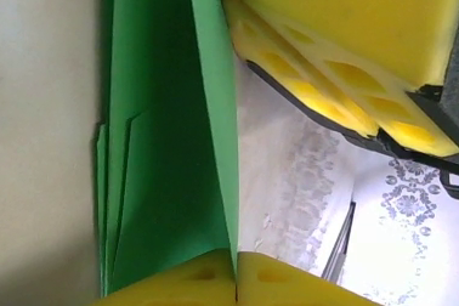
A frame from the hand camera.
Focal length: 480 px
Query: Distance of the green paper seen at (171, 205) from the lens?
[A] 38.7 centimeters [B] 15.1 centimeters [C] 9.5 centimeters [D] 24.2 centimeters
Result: C
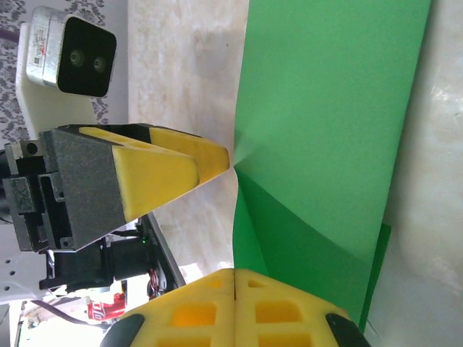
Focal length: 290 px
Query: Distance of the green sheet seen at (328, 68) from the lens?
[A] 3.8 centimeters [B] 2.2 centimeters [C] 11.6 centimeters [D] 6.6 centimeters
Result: C
